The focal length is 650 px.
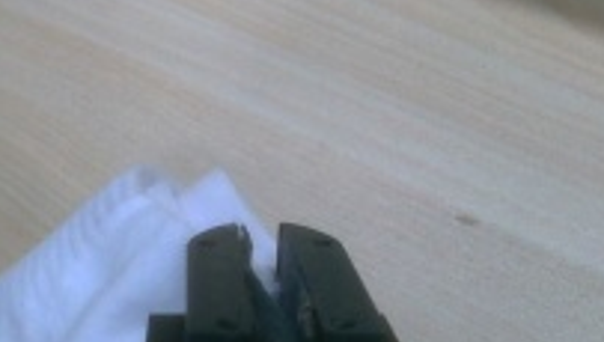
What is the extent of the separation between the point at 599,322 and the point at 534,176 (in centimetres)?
3.3

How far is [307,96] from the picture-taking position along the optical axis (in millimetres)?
168

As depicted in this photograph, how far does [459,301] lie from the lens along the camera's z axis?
0.14 meters

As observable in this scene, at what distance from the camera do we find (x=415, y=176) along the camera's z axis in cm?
15.4

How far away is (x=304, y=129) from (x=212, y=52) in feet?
0.12

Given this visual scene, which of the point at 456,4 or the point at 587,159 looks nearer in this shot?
the point at 587,159

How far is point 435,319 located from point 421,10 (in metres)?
0.08

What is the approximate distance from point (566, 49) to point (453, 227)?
49 mm

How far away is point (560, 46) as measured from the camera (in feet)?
0.53

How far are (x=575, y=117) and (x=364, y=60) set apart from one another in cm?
4.9

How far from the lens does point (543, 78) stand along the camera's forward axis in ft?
0.52

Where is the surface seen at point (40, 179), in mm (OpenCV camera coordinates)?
(-73, 2, 173)

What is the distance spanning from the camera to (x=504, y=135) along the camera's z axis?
154mm

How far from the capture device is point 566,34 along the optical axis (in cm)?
16.1

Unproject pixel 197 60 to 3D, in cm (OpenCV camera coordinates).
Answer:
(-2.9, -3.0, 17.9)

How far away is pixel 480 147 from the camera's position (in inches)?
6.07

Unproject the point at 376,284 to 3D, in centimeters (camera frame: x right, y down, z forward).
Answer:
(1.6, 2.5, 14.5)

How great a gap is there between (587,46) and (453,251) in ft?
0.18

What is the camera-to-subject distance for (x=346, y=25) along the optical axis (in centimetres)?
17.4
